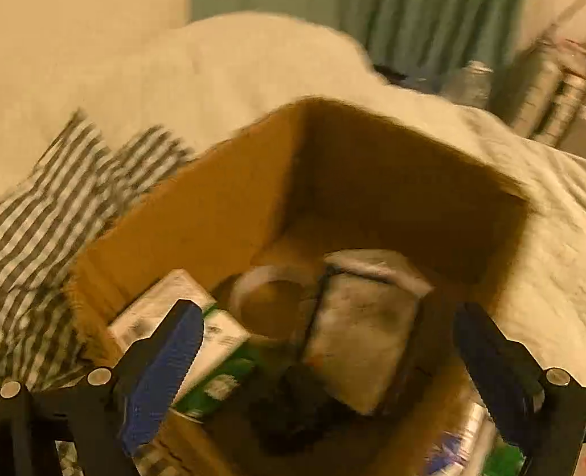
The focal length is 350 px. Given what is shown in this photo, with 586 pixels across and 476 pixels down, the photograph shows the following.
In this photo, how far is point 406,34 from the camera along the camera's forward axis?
5.972 feet

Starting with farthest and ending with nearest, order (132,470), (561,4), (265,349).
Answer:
(561,4)
(265,349)
(132,470)

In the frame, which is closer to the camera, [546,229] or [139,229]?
[139,229]

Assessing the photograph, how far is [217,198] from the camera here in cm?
28.2

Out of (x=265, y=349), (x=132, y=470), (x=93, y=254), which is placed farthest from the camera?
(x=265, y=349)

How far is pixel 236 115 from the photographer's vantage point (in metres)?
0.46

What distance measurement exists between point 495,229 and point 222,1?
0.95 meters

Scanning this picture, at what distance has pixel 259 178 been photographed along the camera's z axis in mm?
312

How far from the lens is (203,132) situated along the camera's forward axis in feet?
1.40

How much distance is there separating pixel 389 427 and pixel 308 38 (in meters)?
0.65

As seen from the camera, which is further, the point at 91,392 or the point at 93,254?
the point at 93,254

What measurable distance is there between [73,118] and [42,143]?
0.170ft

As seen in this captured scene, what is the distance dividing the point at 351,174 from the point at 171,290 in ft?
0.63

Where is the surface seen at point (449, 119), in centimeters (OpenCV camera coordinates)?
(28.8, -21.6, 57.4)

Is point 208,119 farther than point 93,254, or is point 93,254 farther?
point 208,119

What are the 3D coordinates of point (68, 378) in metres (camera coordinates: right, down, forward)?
(-0.213, 0.135, 0.260)

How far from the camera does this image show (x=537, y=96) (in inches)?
53.02

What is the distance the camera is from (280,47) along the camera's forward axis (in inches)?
22.19

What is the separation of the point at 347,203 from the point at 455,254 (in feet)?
0.40

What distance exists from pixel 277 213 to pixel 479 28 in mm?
2007

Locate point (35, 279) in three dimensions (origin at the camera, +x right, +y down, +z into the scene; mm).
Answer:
(-263, 47, 284)

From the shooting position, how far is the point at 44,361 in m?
0.26

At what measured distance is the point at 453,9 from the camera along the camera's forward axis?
1.58m
